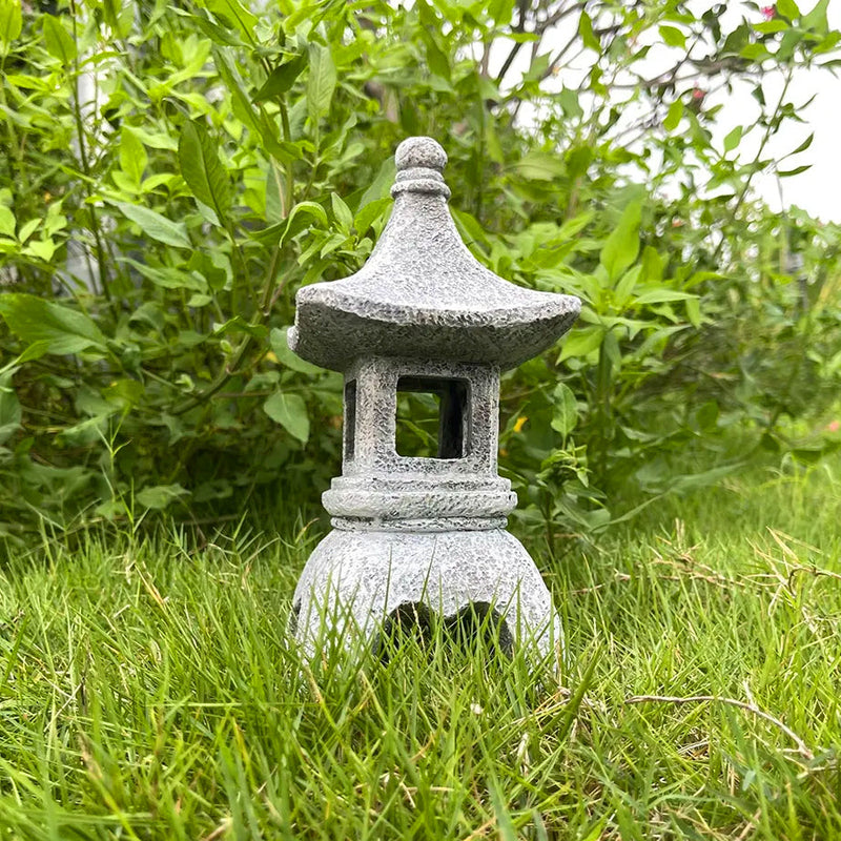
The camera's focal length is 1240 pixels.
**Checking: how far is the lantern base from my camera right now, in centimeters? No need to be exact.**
Approximately 62 centimeters

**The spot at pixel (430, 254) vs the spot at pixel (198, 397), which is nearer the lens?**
The spot at pixel (430, 254)

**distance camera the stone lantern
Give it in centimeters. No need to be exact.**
Approximately 63 centimeters

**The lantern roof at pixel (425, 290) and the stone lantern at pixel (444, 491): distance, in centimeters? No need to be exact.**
Approximately 10 centimeters

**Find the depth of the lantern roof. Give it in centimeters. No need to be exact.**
Approximately 62 centimeters

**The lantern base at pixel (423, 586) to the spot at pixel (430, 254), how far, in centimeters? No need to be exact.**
Approximately 17 centimeters

